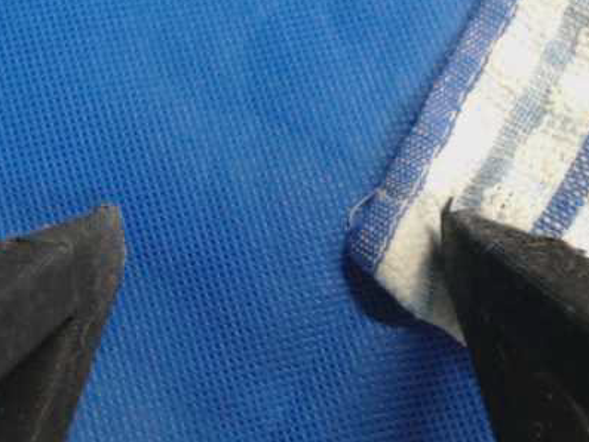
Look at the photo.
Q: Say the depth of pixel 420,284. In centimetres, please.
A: 16.5
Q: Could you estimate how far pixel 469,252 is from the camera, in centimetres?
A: 14.7
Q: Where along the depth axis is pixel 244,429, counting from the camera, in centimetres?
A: 16.4
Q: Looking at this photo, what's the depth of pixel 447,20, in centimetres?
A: 18.2
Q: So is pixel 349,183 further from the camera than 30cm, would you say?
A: No
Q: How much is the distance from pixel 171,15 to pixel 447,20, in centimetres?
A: 5.3
